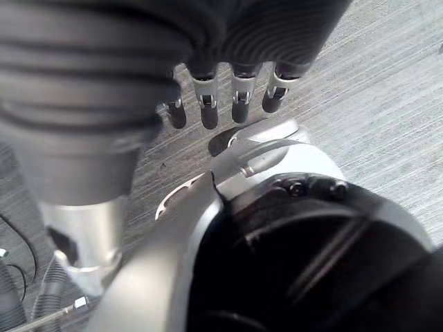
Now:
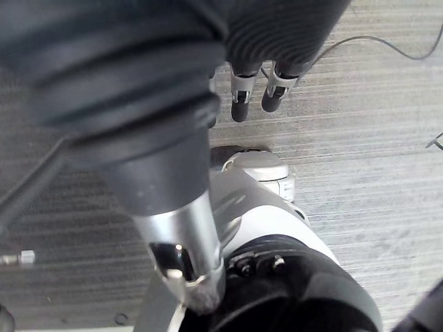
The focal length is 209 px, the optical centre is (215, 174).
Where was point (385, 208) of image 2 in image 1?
[423, 126]
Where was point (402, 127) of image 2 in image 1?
[406, 30]
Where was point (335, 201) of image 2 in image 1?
[362, 141]
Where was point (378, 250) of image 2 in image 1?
[433, 173]
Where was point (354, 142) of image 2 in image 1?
[358, 70]
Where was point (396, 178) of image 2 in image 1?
[423, 89]
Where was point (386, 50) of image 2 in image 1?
out of view
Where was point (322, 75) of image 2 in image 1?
hidden
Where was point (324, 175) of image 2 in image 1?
[338, 119]
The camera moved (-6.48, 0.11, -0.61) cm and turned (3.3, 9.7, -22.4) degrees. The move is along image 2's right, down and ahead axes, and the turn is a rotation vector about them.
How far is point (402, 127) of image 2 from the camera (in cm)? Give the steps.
Same point in image 1: (406, 30)
Lens distortion: too large to triangulate
Estimated depth ≈ 58.0 cm
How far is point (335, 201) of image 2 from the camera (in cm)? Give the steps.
Same point in image 1: (362, 141)
Lens distortion: small
Corrected for the turn = (362, 141) rotated by (-3.3, -9.7, 22.4) degrees = (314, 202)
Parallax in x = 314 − 335 = -21 px
Pixels from centre = 314 − 215 = 99 px
Depth = (focal length × move right − pixels from centre × move ahead) ÷ parallax = (209 × (-6.48) − 99 × (-0.61)) ÷ (-21) = (-1354.32 − (-60.39)) ÷ (-21) = -1293.93 ÷ (-21) = 61.6 cm
